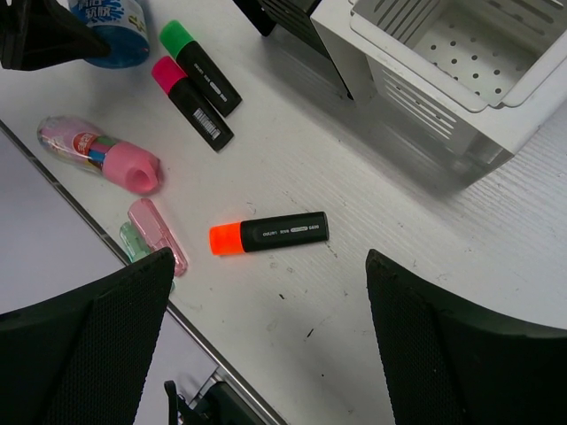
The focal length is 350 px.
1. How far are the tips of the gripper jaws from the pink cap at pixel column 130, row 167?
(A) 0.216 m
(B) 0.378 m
(A) 0.216 m
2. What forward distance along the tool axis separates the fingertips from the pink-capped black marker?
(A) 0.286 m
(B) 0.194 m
(B) 0.194 m
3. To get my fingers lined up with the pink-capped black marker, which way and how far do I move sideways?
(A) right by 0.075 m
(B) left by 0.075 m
(B) left by 0.075 m
